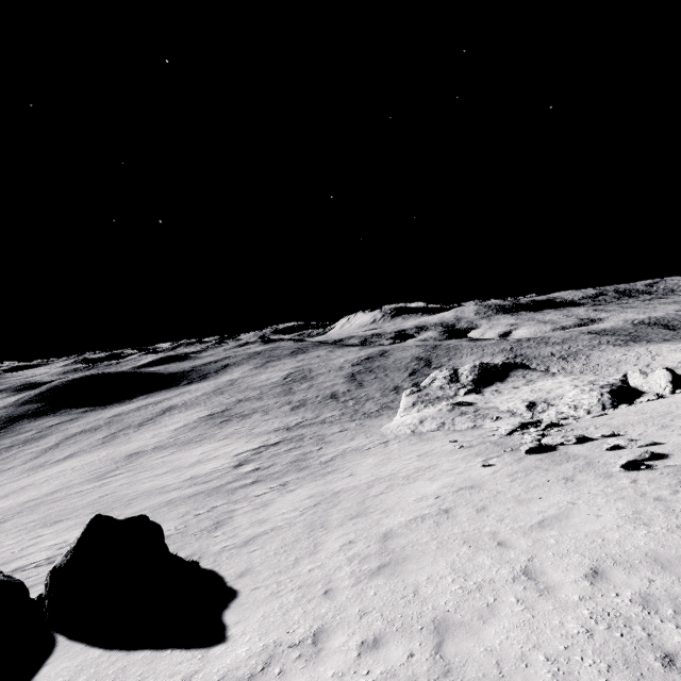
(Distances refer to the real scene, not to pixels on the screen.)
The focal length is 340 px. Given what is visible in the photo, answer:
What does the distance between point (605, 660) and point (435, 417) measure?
28.1 metres

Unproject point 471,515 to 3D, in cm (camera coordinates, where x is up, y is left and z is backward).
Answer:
(-508, -382, -989)

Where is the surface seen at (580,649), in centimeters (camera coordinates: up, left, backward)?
(-417, -324, -460)

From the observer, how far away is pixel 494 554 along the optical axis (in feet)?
24.6

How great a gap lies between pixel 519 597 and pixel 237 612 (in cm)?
583

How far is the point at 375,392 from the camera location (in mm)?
62188

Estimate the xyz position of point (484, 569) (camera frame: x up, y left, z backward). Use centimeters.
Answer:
(-474, -298, -703)

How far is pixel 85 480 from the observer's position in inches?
1362

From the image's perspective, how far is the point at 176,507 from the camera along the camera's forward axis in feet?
61.8

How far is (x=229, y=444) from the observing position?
129ft

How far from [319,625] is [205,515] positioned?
1185cm

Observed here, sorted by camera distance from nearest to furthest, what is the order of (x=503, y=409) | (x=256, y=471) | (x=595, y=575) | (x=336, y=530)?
(x=595, y=575), (x=336, y=530), (x=256, y=471), (x=503, y=409)

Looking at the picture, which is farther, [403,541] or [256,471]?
[256,471]

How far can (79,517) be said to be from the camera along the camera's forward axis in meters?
20.7

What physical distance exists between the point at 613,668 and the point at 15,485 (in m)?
65.5

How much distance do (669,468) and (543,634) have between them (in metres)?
8.37

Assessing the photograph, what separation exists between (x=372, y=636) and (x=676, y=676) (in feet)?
13.1

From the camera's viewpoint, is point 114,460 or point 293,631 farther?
point 114,460

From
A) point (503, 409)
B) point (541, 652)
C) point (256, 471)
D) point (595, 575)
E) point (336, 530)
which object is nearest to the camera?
point (541, 652)

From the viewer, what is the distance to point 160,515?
58.4 ft

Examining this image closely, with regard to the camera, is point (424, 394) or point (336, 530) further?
point (424, 394)

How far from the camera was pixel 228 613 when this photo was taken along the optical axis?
7570 mm

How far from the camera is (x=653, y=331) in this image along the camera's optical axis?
78375mm
